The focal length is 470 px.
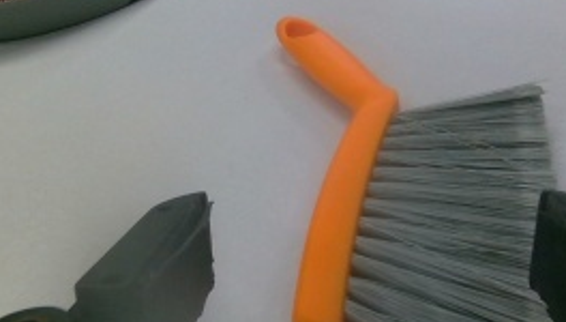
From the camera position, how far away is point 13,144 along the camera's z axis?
255 millimetres

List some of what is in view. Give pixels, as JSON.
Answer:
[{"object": "orange-backed brush", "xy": [348, 200]}]

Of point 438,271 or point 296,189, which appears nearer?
point 438,271

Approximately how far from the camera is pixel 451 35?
25.5cm

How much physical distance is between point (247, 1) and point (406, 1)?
11.3cm

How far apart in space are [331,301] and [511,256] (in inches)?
2.25

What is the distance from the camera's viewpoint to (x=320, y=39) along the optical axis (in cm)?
24.1

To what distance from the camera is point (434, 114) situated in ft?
0.650

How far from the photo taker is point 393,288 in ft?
0.462

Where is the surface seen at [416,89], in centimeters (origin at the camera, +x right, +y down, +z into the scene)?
(6.5, -3.5, 22.4)

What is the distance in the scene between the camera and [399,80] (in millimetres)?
232

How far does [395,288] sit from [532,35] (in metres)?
0.177

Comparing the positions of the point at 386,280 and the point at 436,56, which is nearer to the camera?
the point at 386,280

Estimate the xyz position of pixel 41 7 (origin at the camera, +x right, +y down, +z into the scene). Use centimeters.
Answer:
(-16.9, -10.8, 35.5)

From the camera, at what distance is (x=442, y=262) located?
0.453 ft

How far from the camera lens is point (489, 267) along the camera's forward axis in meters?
0.132

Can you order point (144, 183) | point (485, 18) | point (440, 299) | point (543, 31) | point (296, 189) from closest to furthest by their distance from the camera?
point (440, 299) < point (296, 189) < point (144, 183) < point (543, 31) < point (485, 18)

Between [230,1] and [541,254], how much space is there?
0.307m
